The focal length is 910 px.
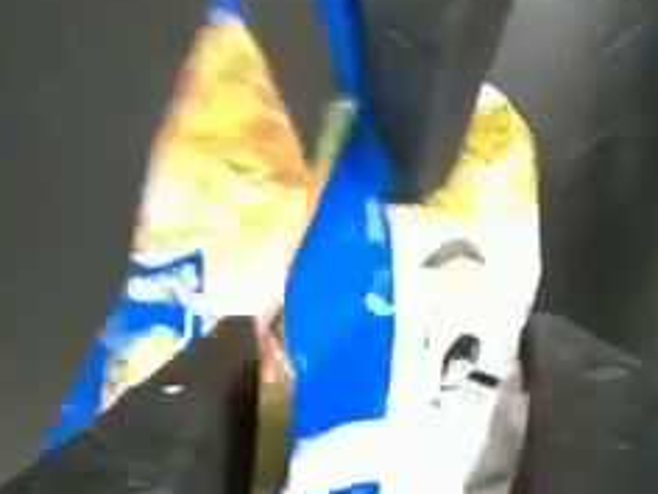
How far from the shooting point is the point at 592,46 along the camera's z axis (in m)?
0.17

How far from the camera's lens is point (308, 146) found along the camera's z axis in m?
0.09

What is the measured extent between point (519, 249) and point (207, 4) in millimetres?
132

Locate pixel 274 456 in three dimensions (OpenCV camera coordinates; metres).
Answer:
(-0.006, 0.022, 0.095)

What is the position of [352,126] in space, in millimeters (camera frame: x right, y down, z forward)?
(2, -11, 82)

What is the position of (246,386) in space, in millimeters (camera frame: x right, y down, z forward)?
(-8, 14, 92)

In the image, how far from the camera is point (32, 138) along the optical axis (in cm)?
21.6

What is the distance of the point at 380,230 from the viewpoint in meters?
0.09

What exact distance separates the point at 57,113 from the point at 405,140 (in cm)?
15.3

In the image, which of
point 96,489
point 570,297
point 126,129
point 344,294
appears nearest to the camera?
point 96,489

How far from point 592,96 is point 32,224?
0.13m

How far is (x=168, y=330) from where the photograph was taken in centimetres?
12.2

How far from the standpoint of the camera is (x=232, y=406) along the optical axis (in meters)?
0.09

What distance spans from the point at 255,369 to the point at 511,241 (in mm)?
30

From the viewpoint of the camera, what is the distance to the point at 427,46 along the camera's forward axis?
7.5 cm

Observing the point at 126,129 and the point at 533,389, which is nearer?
the point at 533,389

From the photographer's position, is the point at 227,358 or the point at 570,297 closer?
the point at 227,358

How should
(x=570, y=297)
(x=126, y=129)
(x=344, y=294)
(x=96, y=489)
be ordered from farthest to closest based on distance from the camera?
(x=126, y=129), (x=570, y=297), (x=344, y=294), (x=96, y=489)

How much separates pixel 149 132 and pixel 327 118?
0.13 m

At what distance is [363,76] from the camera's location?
0.256 feet

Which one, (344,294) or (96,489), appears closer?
(96,489)

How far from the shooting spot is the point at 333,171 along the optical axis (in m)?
0.09

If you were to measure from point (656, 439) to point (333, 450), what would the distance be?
3.1 cm
